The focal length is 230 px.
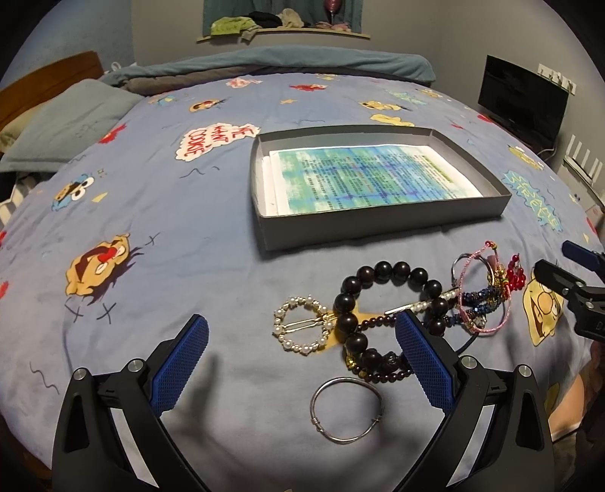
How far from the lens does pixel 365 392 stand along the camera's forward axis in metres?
0.127

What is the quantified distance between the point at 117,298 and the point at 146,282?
0.033m

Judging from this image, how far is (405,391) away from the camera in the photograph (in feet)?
0.408

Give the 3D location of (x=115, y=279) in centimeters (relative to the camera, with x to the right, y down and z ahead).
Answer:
(-17.3, 2.7, 16.3)

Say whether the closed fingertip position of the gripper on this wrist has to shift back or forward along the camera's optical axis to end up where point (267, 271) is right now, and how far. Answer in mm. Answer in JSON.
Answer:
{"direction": "forward", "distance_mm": 49}

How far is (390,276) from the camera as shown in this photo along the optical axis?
17.4cm

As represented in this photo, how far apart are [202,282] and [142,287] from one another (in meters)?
0.056

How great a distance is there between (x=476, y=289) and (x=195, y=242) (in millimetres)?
257

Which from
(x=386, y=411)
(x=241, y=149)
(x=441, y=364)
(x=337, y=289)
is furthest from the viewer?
(x=241, y=149)

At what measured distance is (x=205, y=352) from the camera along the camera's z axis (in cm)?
13.4

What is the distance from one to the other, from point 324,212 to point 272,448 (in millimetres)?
165

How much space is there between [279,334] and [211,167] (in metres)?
0.247

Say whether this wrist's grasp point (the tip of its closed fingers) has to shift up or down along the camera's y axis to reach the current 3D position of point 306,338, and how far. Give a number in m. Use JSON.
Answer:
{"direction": "down", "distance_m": 0.024}

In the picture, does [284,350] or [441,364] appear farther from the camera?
[284,350]

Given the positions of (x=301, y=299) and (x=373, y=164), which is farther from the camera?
(x=373, y=164)

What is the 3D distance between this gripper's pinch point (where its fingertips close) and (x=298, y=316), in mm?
28

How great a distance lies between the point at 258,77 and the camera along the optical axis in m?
0.801

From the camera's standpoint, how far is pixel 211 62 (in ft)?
2.531

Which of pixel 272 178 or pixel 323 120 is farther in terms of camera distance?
pixel 323 120

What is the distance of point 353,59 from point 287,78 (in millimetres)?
417

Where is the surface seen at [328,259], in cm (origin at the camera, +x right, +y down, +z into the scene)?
(2.0, 0.7, 18.4)

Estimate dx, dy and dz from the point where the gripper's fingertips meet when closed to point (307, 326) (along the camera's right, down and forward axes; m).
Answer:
(0.004, 0.017, 0.021)

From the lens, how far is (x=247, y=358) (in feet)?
0.445

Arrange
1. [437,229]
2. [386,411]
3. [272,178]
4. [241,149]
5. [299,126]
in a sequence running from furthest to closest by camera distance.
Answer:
[299,126], [241,149], [272,178], [437,229], [386,411]

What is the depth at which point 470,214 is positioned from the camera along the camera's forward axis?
19.8 centimetres

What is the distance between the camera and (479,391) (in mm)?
47

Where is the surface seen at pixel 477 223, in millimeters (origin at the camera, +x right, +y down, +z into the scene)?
(195, -30, 204)
